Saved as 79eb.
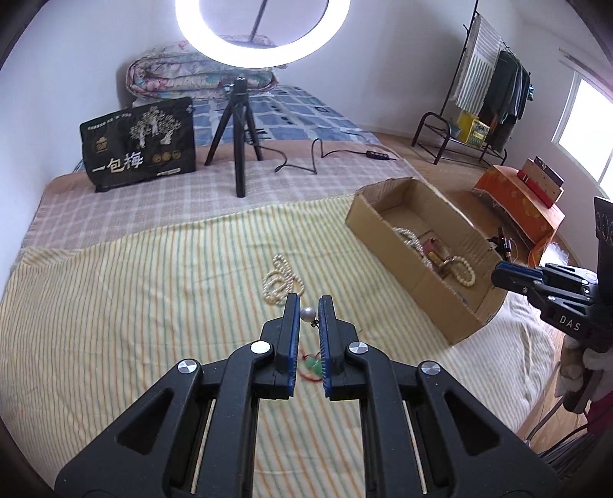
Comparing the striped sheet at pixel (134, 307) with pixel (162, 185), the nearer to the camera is the striped sheet at pixel (134, 307).
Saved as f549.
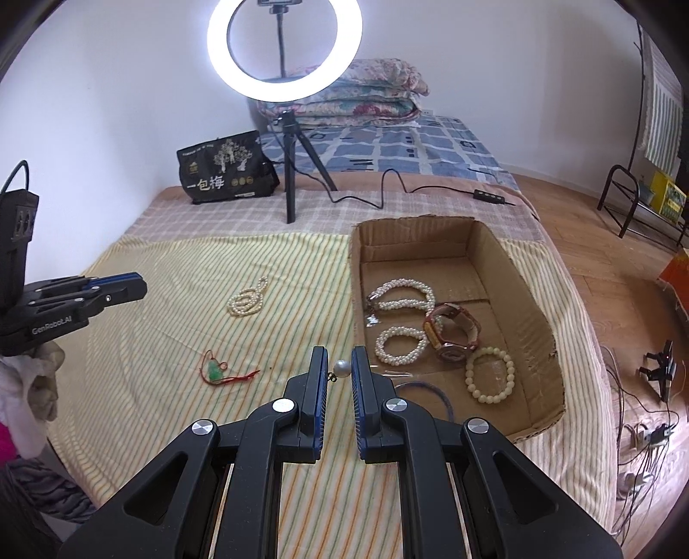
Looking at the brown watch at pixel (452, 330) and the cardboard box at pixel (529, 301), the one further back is the brown watch.
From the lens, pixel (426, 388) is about 21.9 cm away.
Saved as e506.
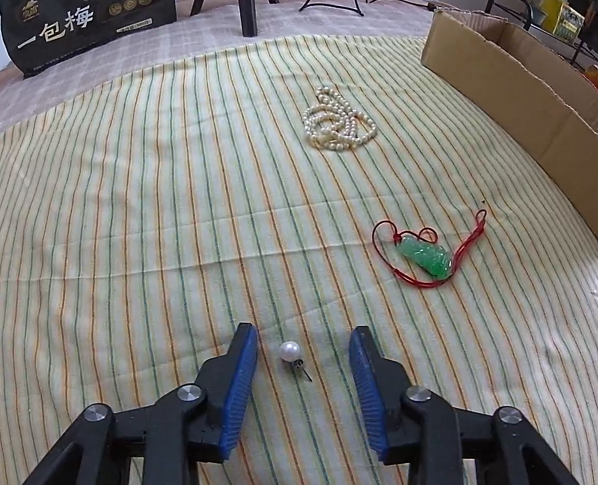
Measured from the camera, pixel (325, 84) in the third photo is 21.7 cm away.
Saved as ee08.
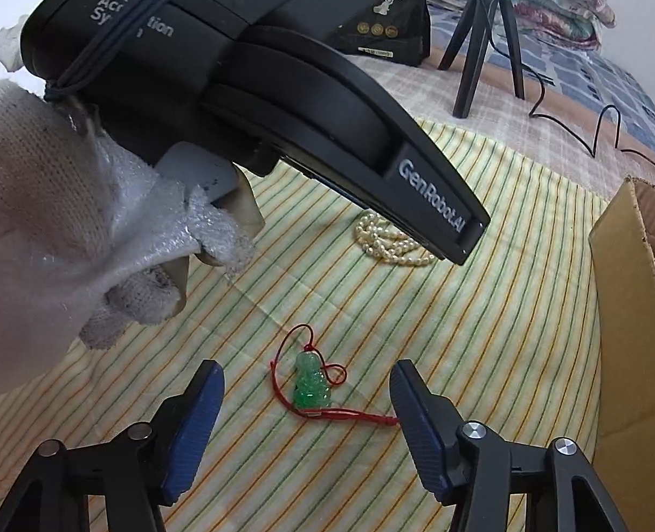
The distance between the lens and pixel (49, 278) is 5.8 cm.
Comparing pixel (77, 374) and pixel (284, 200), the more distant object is pixel (284, 200).
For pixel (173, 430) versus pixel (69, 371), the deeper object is pixel (69, 371).
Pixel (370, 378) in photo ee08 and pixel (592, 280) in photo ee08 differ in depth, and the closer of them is pixel (370, 378) in photo ee08.
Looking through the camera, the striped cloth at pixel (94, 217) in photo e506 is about 14.4 cm away.
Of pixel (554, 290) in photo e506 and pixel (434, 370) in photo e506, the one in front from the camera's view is pixel (434, 370) in photo e506.
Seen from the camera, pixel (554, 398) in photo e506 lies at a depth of 10.7 cm.
